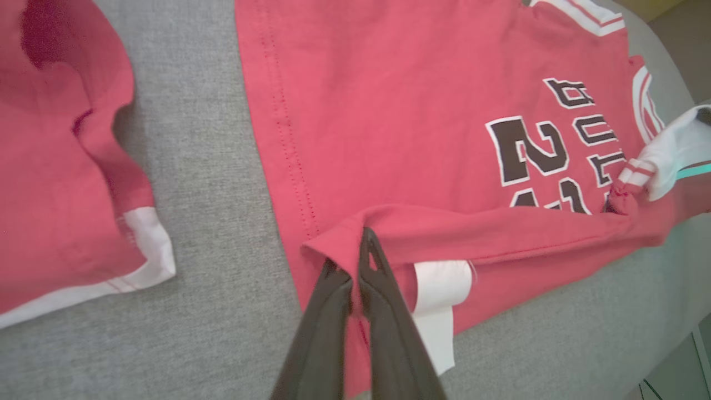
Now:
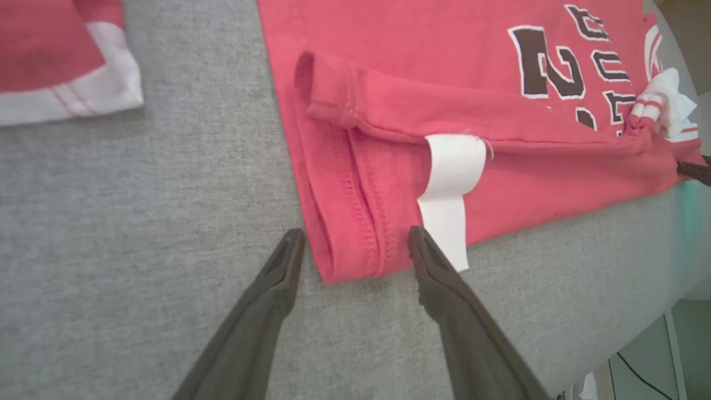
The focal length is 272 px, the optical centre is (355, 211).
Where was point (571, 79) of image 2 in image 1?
[553, 152]
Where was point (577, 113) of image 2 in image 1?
[561, 185]
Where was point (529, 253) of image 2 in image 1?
[519, 330]
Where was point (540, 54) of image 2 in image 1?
[518, 142]
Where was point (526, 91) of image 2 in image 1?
[506, 179]
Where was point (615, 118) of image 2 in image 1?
[602, 179]
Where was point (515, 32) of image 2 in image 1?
[493, 126]
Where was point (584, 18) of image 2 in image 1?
[564, 88]
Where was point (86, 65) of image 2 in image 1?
[132, 266]
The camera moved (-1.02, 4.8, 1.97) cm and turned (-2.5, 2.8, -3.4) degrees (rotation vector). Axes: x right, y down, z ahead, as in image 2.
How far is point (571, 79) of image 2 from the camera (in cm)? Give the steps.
In image 1: (553, 152)
Lens distortion: too large to triangulate
Depth ≈ 17.7 cm
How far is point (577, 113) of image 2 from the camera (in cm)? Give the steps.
In image 1: (561, 185)
Lens distortion: too large to triangulate
Depth ≈ 17.3 cm
